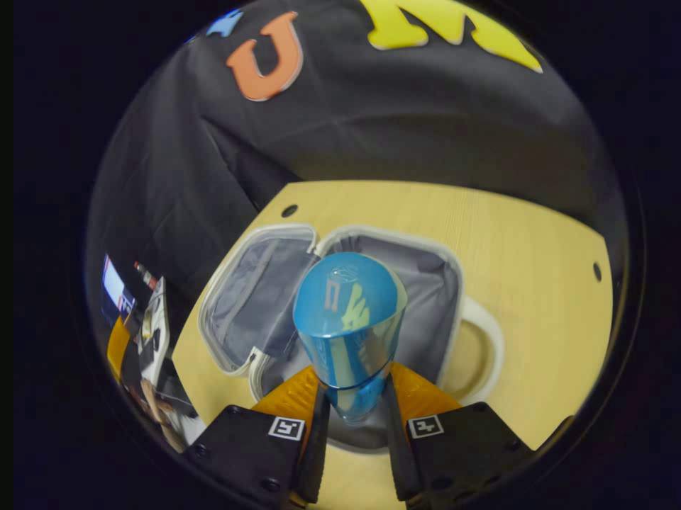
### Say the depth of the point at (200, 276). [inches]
40.1 in

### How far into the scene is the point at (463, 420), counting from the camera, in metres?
0.054 m

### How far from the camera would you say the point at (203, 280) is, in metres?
1.029 m

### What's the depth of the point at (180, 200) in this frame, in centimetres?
78.1 cm

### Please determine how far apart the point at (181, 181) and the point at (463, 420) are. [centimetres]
102.0 cm

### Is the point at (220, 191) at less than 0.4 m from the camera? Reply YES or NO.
NO

